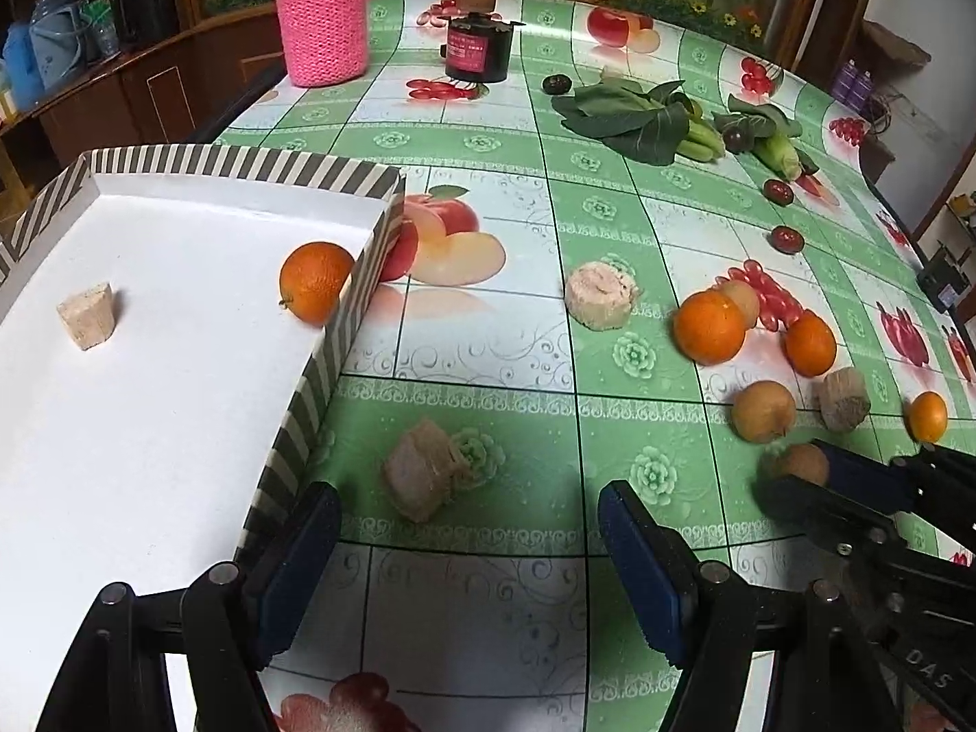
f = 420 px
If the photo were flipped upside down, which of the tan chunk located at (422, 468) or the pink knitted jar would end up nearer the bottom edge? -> the pink knitted jar
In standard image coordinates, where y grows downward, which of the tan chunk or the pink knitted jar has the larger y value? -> the tan chunk
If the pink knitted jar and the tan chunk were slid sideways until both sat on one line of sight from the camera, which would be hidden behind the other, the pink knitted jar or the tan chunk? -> the pink knitted jar
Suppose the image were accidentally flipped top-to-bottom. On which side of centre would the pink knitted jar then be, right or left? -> left
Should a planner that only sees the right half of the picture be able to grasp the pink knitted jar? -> no
